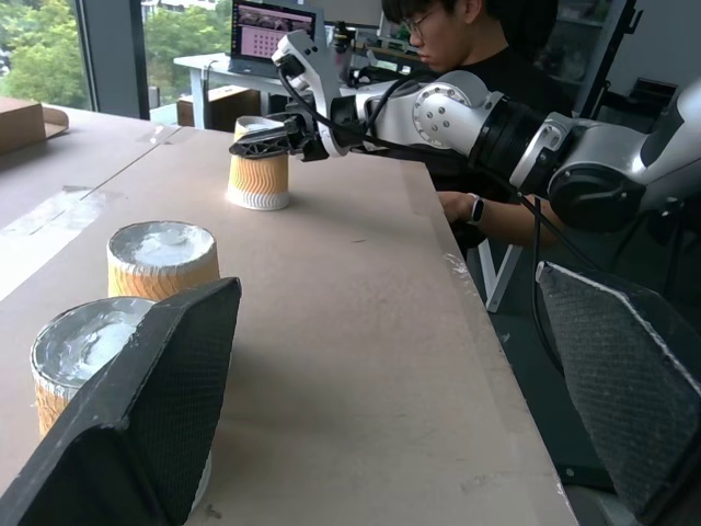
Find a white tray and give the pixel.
There isn't a white tray in this view.
